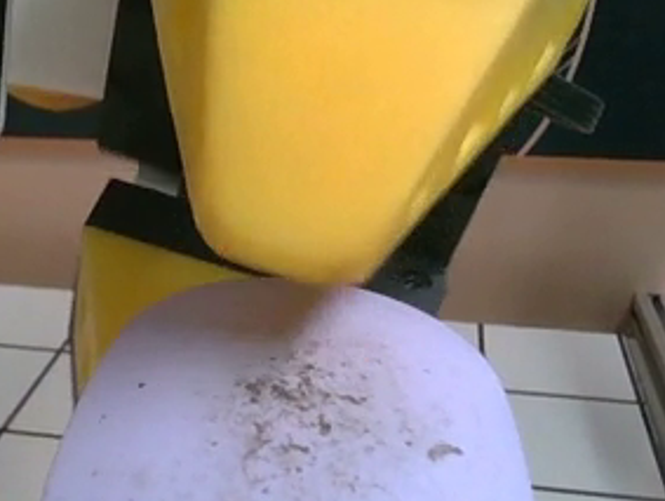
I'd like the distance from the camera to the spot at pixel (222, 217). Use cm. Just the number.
8.1
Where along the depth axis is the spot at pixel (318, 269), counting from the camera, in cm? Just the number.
8.2
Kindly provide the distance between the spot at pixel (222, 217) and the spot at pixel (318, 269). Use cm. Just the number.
1.0
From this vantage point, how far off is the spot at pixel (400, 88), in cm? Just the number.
8.3
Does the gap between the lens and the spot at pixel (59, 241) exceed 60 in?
no
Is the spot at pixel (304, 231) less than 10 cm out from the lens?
yes
